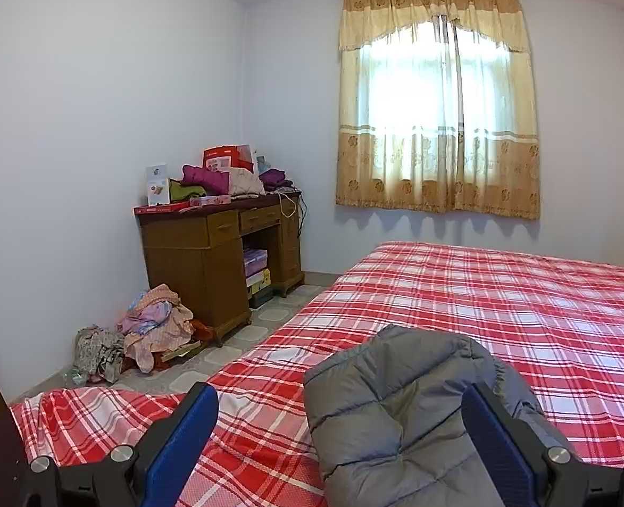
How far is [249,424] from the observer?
0.373 m

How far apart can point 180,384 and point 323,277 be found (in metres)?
1.422

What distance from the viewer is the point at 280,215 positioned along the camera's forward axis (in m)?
2.190

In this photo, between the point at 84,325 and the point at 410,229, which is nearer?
the point at 84,325

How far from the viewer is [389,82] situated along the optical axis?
202.9cm

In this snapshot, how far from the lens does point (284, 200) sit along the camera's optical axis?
222.8 centimetres

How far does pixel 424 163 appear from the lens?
6.694 ft

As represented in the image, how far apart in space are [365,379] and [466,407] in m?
0.241

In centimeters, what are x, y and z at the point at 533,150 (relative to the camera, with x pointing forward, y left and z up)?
(173.4, -141.1, 72.6)

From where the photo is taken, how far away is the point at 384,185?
2170mm

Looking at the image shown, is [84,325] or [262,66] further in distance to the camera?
[262,66]

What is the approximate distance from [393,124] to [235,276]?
1418 millimetres

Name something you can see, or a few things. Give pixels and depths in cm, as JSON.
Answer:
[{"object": "grey quilted puffer jacket", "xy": [405, 438], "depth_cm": 26.1}, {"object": "red plaid bed", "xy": [548, 310], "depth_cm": 65.9}, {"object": "wooden desk", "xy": [224, 257], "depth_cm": 169.0}]

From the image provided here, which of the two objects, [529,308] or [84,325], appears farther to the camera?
[84,325]

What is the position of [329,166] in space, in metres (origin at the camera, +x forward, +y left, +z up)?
(2.338, -0.116, 0.630)

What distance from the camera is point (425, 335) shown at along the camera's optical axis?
34.6cm

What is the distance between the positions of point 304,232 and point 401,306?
1.826m

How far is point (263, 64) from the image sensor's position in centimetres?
238.6
